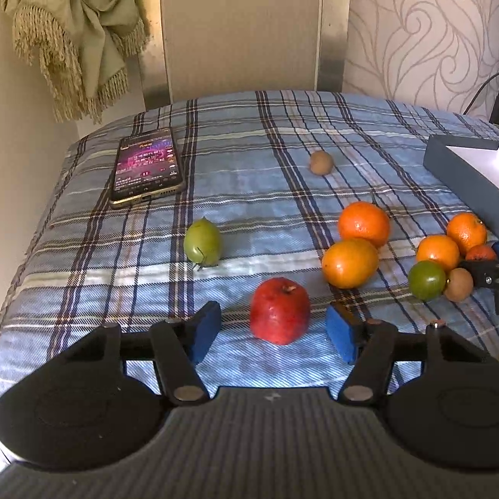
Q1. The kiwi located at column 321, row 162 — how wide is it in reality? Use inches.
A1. 1.0 inches

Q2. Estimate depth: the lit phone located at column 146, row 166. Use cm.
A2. 27.9 centimeters

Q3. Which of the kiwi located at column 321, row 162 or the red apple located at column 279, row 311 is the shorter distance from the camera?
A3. the red apple

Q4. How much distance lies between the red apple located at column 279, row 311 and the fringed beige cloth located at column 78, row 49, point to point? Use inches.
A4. 16.9 inches

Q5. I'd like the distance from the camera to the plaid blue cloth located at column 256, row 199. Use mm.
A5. 249 millimeters

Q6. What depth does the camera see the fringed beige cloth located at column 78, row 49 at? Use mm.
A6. 263 millimeters

